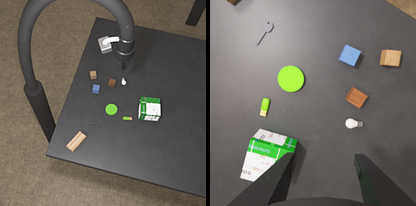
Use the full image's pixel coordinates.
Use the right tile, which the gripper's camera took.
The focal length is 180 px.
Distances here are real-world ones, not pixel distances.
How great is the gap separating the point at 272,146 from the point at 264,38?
0.215m

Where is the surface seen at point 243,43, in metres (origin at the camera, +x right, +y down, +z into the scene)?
(-0.141, -0.121, 0.373)

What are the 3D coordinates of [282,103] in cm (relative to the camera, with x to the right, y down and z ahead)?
(-6.6, 0.1, 39.7)

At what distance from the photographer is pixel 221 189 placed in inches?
17.63

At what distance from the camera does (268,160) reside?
0.360 meters

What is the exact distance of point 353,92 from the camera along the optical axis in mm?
363

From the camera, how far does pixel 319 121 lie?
0.403 m

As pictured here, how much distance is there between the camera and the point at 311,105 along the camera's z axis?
1.298 feet

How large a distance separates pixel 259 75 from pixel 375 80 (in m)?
0.248

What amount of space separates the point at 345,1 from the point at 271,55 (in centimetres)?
18.0

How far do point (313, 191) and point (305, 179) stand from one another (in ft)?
0.130

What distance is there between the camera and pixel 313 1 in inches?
13.82

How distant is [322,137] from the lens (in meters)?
0.411

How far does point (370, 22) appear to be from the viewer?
13.97 inches
